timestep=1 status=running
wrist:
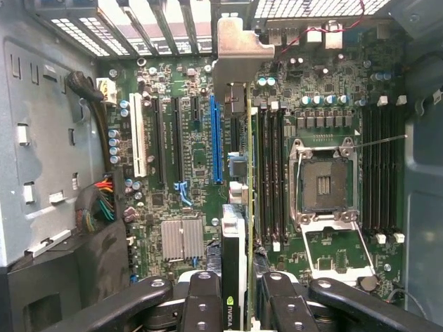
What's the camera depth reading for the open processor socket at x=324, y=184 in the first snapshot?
roughly 30.4 centimeters
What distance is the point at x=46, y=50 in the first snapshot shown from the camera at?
roughly 20.6 centimeters
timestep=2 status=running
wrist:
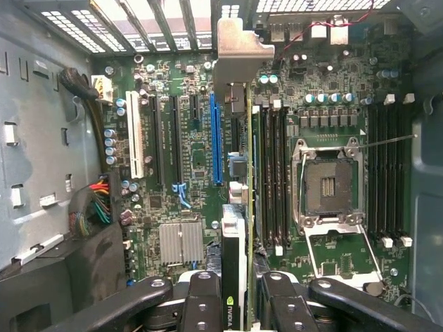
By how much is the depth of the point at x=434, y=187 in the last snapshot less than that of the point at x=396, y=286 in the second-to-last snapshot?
4.9 centimeters
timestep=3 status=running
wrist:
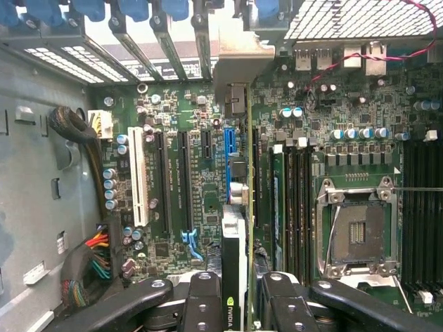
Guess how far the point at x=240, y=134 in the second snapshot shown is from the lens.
roughly 28.6 centimeters
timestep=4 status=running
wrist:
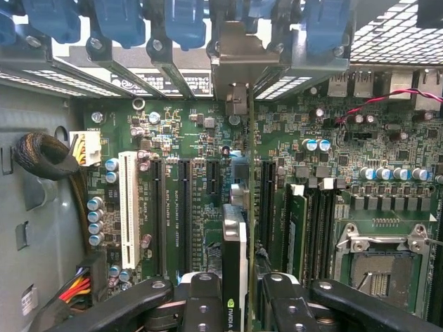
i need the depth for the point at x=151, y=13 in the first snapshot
roughly 19.8 centimeters
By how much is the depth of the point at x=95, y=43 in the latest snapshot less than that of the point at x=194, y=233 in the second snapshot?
20.0 centimeters
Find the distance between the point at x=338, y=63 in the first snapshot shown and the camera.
roughly 29.6 centimeters
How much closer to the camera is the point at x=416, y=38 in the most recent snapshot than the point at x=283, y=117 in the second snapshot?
15.9 centimeters
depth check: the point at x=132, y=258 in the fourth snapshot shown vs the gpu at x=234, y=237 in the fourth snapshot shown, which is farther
the point at x=132, y=258 in the fourth snapshot shown
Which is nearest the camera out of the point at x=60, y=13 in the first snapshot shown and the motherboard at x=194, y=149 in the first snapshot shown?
the point at x=60, y=13 in the first snapshot shown
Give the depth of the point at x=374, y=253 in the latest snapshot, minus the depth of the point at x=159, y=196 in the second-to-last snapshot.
-3.5 centimeters
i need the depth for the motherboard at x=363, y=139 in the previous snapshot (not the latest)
roughly 25.2 centimeters
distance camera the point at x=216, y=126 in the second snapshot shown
roughly 28.5 centimeters
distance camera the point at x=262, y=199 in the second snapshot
roughly 29.0 centimeters
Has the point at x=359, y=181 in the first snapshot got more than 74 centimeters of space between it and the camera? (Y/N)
N
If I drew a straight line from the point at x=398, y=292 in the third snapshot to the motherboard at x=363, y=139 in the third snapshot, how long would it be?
roughly 15.3 centimeters
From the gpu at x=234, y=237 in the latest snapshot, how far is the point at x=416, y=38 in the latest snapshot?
roughly 12.2 centimeters
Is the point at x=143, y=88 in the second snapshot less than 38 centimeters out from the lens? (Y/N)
Y
